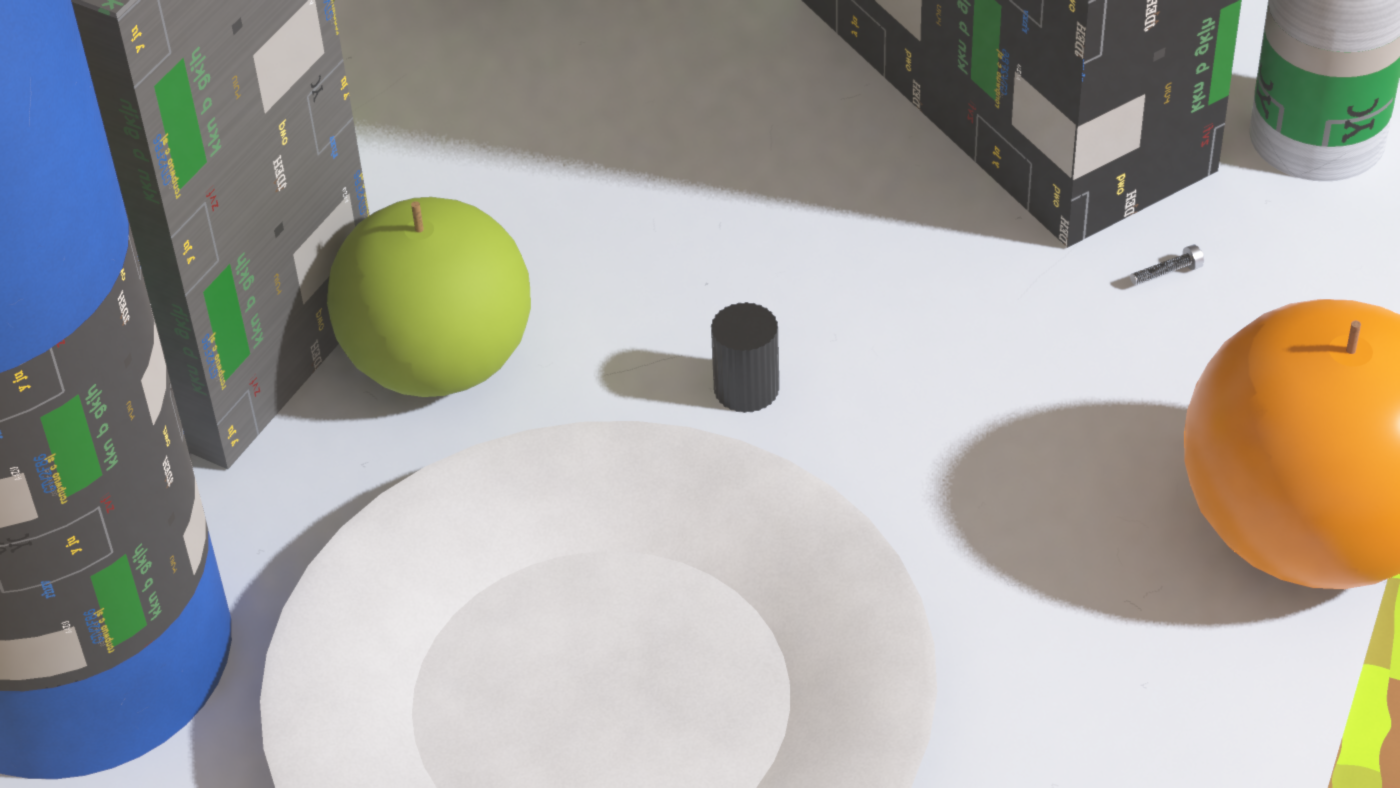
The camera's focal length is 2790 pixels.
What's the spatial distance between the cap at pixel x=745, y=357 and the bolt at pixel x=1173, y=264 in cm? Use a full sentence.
As the crow flies, the cap at pixel x=745, y=357 to the bolt at pixel x=1173, y=264 is 14.3cm.
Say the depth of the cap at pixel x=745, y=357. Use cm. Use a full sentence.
The cap at pixel x=745, y=357 lies at roughly 81.3cm from the camera.
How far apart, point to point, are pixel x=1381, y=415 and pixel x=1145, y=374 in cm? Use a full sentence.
Pixel x=1381, y=415 and pixel x=1145, y=374 are 11.7cm apart.
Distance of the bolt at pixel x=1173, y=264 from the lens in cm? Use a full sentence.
The bolt at pixel x=1173, y=264 sits 85.9cm from the camera.
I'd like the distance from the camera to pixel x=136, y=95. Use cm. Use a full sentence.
The photo places pixel x=136, y=95 at a depth of 71.4cm.
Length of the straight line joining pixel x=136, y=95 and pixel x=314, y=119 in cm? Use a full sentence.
The actual distance between pixel x=136, y=95 and pixel x=314, y=119 is close to 8.9cm.
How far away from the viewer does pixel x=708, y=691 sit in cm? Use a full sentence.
In camera coordinates, pixel x=708, y=691 has a depth of 75.7cm.
